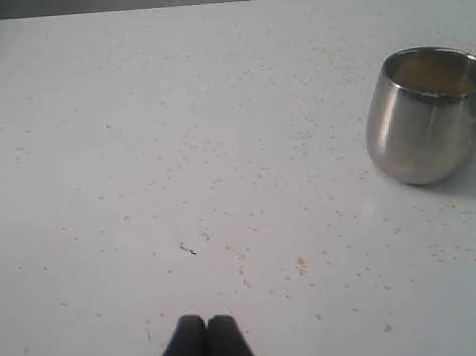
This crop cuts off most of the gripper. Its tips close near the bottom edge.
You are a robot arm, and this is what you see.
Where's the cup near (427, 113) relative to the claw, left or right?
right

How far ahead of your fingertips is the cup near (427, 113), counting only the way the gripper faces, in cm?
21.2 cm

